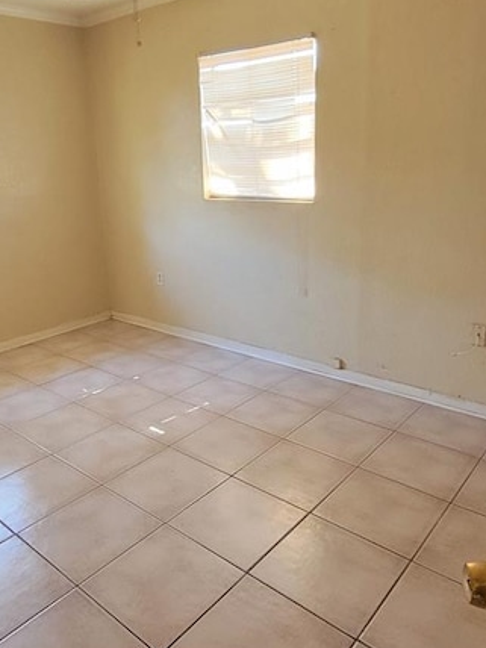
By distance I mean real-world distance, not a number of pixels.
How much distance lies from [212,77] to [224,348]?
192 centimetres

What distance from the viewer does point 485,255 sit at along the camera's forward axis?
8.80 ft

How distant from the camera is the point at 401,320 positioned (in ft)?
9.95

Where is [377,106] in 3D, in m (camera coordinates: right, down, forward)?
(0.72, -1.18, 2.79)

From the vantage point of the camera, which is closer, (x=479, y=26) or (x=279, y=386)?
(x=479, y=26)

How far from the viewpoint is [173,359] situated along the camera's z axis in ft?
12.3

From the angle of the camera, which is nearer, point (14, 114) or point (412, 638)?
point (412, 638)

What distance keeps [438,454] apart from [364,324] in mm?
894

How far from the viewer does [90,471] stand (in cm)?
243

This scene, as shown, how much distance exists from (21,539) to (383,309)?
219 cm

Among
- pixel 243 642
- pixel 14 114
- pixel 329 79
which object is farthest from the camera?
pixel 14 114

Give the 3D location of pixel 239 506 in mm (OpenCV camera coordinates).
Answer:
(-21, 738, 2196)

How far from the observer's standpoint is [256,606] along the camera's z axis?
1.73 metres

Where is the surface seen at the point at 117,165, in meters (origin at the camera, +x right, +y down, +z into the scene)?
(-1.05, -1.33, 4.17)

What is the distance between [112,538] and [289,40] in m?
2.77

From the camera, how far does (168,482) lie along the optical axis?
2.35 meters

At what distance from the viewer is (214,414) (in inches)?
117

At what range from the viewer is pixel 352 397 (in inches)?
124

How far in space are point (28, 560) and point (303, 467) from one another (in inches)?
47.9

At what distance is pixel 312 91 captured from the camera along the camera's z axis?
2993mm

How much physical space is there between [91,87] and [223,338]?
2.34m

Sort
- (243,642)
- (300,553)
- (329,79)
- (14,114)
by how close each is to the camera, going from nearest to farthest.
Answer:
(243,642) < (300,553) < (329,79) < (14,114)

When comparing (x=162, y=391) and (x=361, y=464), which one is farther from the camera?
(x=162, y=391)
